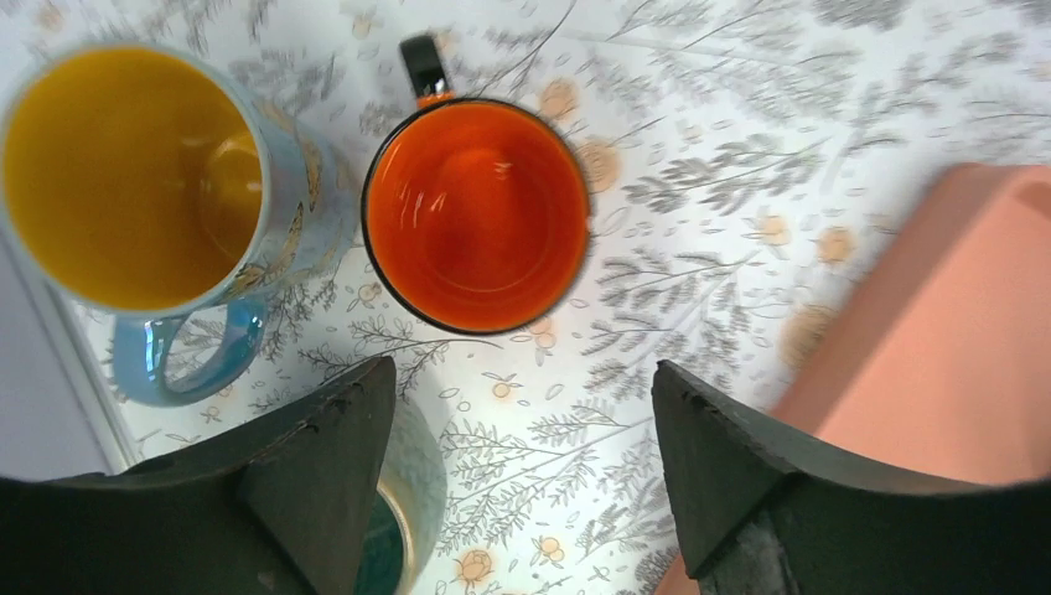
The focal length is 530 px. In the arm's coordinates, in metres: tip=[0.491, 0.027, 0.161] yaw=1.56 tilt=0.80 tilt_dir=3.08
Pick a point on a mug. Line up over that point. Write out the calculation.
Mug: at (180, 201)
Spot straight below the gripper: (511, 318)
Gap right in the picture ≈ -0.152 m
Gap up in the picture ≈ 0.058 m
Picture right, in the arm's axes = (cos(yaw), sin(yaw)) = (cos(1.56), sin(1.56)) = (0.011, 1.000)
Picture up, in the arm's axes = (-sin(yaw), cos(yaw)) = (-1.000, 0.011)
Move = gap right × picture right + gap up × picture up = -0.152 × (0.011, 1.000) + 0.058 × (-1.000, 0.011) = (-0.060, -0.151) m
New position = tip + move = (0.491, 0.027) + (-0.060, -0.151) = (0.431, -0.124) m
Distance to move = √((-0.060)² + (-0.151)²) = 0.162 m
Lined up already (within 0.02 m)? 0.162 ≥ 0.02, so no
